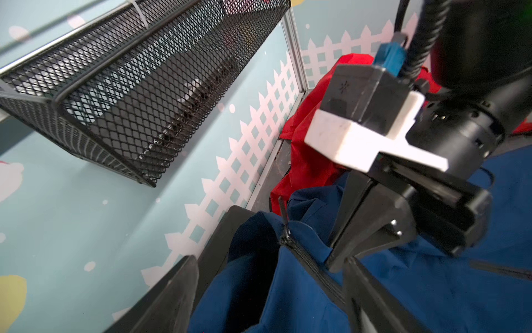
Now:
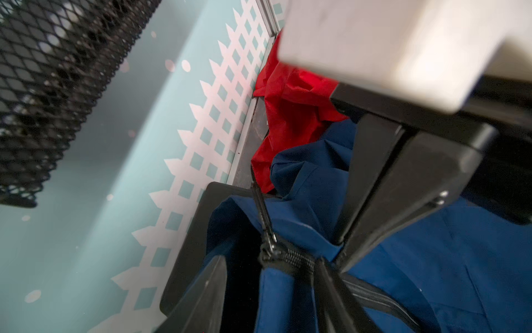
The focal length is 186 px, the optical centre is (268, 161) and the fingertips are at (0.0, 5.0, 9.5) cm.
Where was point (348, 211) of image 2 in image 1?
[338, 226]
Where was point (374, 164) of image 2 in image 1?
[354, 199]
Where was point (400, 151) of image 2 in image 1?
[368, 193]
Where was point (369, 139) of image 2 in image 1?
[353, 183]
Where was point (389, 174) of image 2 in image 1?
[361, 206]
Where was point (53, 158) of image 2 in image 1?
[168, 160]
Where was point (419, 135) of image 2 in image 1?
[378, 185]
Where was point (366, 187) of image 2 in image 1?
[349, 212]
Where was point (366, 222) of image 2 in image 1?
[347, 235]
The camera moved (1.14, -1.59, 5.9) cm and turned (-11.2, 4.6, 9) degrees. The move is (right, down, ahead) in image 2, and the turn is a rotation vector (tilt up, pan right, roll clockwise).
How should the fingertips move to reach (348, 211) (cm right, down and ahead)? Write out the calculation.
Match in image 1: (338, 226)
Lens distortion: small, but non-square pixels can throw off triangulation
Depth: about 9.7 cm
Right of the camera: about 4.2 cm
Down from the camera: about 2.4 cm
Offset = (right, down, depth) - fingertips = (4.2, 2.4, 9.7) - (0.0, 5.0, 9.5) = (4.2, -2.6, 0.2) cm
Between the fingers? no
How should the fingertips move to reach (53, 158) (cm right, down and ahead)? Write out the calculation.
Match in image 1: (168, 160)
Lens distortion: small
Without the rotation = (168, 160) rotated by (11.2, -4.6, -9) degrees = (145, 140)
Shift in x = 145 - 53 = 92 px
Pixels from centre = 145 - 268 = -123 px
Depth = (focal length * move right - pixels from centre * move ahead) / shift = (186 * 1.14 - (-123) * 5.9) / 92 = (212.04 - (-725.7)) / 92 = 937.74 / 92 = 10.2 cm
Right of the camera = (x - centre x) * depth / focal length = (53 - 268) * 10.2 / 186 = -11.8 cm
Down from the camera = (y - centre y) * depth / focal length = (158 - 161) * 10.2 / 186 = -0.2 cm
Offset = (right, down, depth) - fingertips = (-11.8, -0.2, 10.2) - (0.0, 5.0, 9.5) = (-11.8, -5.2, 0.7) cm
Between the fingers? no
